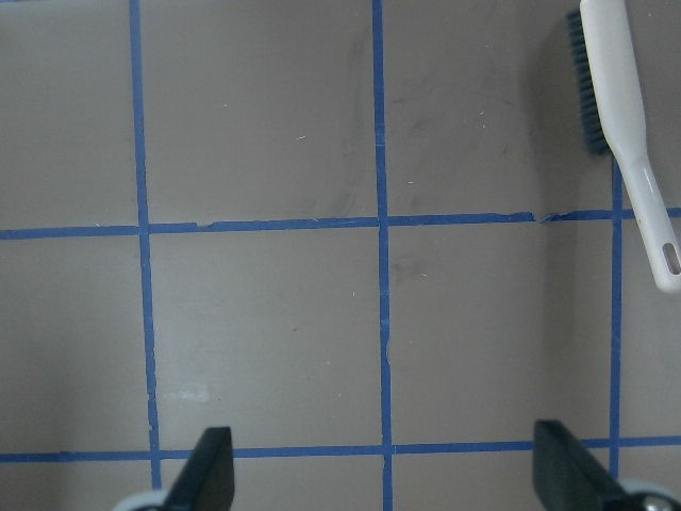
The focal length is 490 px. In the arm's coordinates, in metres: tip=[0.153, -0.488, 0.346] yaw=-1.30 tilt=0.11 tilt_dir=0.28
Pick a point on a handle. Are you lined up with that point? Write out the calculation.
Handle: pixel (658, 234)
Where the gripper would land: (358, 313)
Offset right in the image ≈ 0.255 m
Offset up in the image ≈ 0.073 m
Image right, in the arm's axes = (cos(yaw), sin(yaw)) = (cos(-1.30), sin(-1.30)) = (0.267, -0.964)
Image up, in the arm's axes = (-sin(yaw), cos(yaw)) = (0.964, 0.267)
Move = offset right · image right + offset up · image up = 0.255 · (0.267, -0.964) + 0.073 · (0.964, 0.267) = (0.138, -0.226) m
Target = tip + move = (0.153, -0.488) + (0.138, -0.226) = (0.291, -0.714) m
Length of the move = √(0.138² + (-0.226)²) = 0.265 m
Lined up (within 0.02 m)? 0.265 ≥ 0.02, so no
